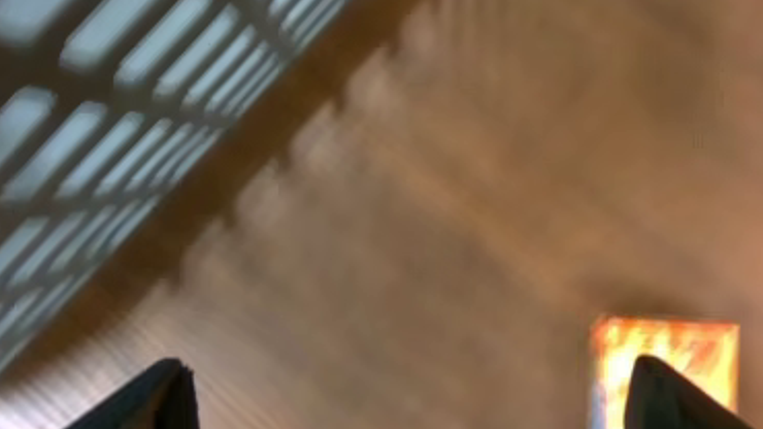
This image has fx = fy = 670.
Query: how far forward must the claw go to be level with the orange box at (x=695, y=347)
(Unit: cm)
Result: 14.1
Query: Is the orange box at (x=695, y=347) sitting left or right of the fingertips?
Result: right
